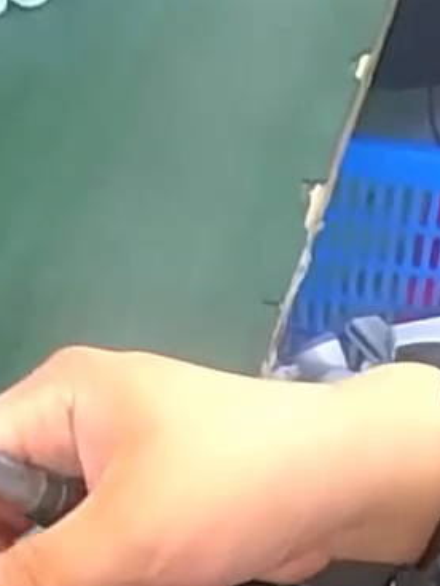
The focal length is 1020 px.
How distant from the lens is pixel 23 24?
2.109ft

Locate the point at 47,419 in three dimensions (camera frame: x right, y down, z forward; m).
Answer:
(-0.050, 0.037, 0.293)

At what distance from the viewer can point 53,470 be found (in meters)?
0.302

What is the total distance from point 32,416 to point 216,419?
54mm

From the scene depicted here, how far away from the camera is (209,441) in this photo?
0.914ft

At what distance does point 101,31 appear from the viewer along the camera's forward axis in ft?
2.122

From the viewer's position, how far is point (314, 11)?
0.658 meters

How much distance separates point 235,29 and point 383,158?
0.468 meters

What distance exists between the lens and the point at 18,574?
0.273 metres

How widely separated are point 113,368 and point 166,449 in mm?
39

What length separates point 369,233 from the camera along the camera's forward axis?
1.177m

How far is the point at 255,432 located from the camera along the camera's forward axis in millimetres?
284

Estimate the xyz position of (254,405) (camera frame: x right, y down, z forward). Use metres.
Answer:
(0.010, 0.033, 0.296)

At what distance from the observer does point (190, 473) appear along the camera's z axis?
10.68 inches

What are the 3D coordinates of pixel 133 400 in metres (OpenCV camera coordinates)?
(-0.025, 0.031, 0.290)
